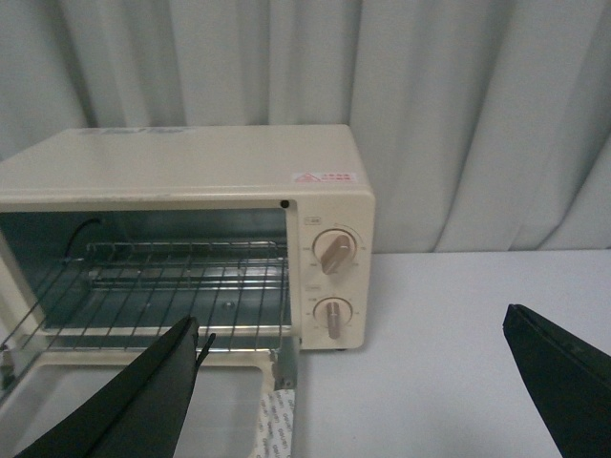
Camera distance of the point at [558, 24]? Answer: Around 37.7 cm
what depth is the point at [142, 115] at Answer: Around 46.0 cm
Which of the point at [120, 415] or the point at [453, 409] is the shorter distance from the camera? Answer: The point at [120, 415]
